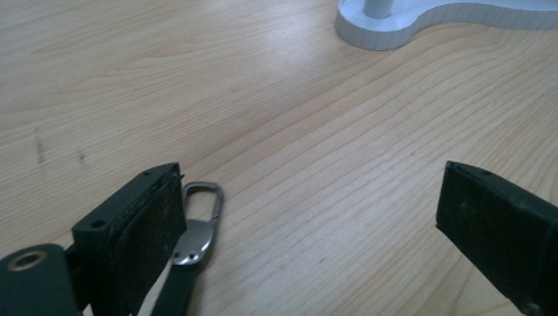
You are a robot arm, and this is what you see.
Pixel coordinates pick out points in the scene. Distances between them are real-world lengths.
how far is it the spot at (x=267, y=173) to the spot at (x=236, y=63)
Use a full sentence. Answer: From the spot at (x=267, y=173) to the spot at (x=236, y=63) it is 9.2 cm.
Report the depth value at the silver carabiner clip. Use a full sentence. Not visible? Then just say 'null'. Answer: Seen from the camera, the silver carabiner clip lies at a depth of 14.3 cm.
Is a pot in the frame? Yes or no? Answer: no
